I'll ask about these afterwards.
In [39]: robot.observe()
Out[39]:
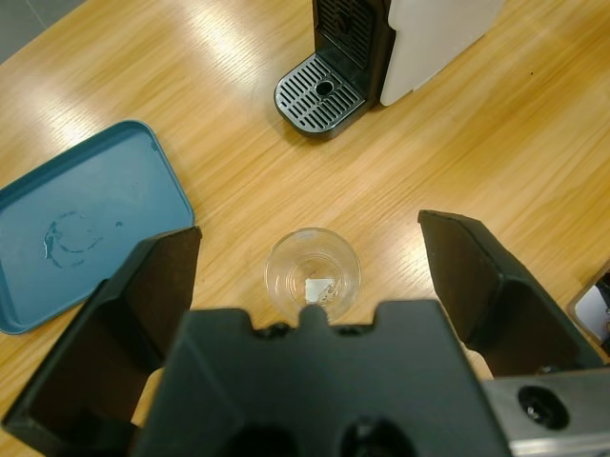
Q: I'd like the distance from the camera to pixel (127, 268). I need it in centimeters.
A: Depth: 8.1 centimetres.
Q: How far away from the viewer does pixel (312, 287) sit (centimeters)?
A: About 28.5 centimetres.
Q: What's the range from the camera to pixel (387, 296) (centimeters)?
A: 28.0 centimetres.
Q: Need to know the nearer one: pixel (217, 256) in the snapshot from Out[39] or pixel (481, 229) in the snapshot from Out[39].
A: Going with pixel (481, 229) in the snapshot from Out[39].
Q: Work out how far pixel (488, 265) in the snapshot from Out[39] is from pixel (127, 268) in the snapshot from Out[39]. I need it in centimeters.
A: Around 10.2 centimetres.
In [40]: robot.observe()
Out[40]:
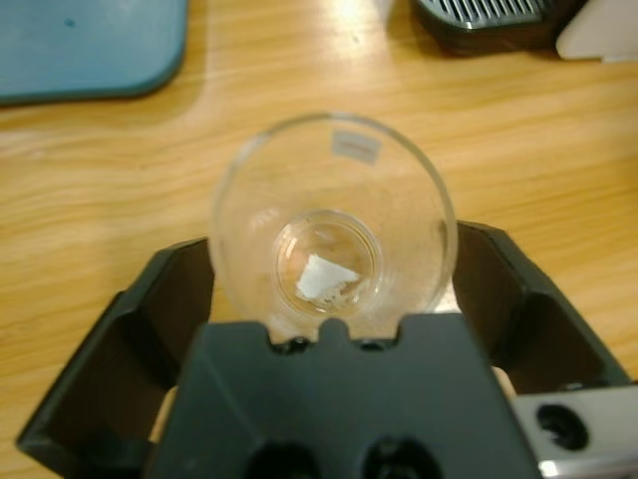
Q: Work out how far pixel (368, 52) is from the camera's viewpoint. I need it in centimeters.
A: The depth is 19.2 centimetres.
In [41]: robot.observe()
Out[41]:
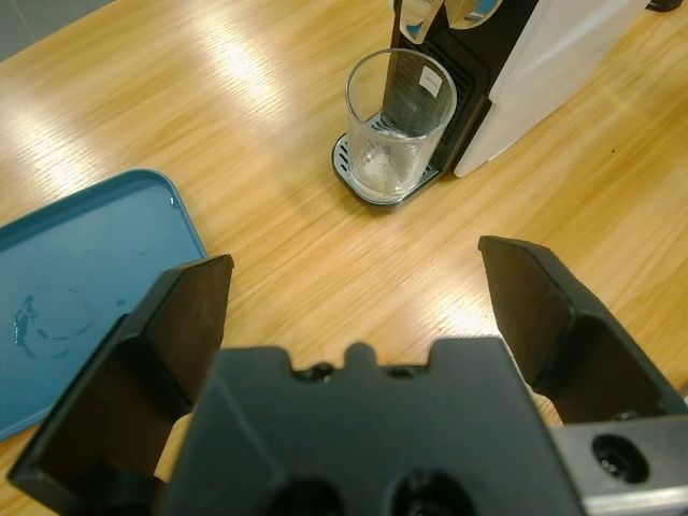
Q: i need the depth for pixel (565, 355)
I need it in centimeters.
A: It's 7.7 centimetres away.
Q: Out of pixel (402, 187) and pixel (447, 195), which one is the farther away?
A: I think pixel (447, 195).
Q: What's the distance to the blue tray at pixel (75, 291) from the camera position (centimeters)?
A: About 26.5 centimetres from the camera.
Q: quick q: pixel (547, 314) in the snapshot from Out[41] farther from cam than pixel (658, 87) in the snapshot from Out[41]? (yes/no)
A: no
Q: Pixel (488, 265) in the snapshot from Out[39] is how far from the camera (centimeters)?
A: Roughly 7.7 centimetres from the viewpoint.
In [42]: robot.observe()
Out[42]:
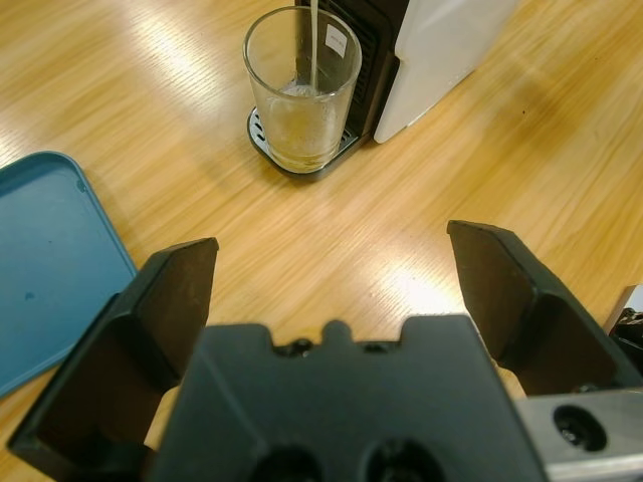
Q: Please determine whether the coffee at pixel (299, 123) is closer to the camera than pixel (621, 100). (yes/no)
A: yes
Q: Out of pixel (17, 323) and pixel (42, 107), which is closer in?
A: Pixel (17, 323), by the look of it.
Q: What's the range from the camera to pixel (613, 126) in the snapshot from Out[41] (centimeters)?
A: Roughly 34.3 centimetres.
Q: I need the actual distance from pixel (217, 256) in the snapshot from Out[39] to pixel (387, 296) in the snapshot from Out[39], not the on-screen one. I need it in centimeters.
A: Roughly 17.9 centimetres in a straight line.
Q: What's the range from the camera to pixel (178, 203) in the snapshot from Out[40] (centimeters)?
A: About 16.7 centimetres from the camera.
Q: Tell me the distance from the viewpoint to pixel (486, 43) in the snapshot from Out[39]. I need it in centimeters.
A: 33.4 centimetres or so.
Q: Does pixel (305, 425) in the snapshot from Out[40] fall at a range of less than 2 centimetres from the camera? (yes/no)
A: no
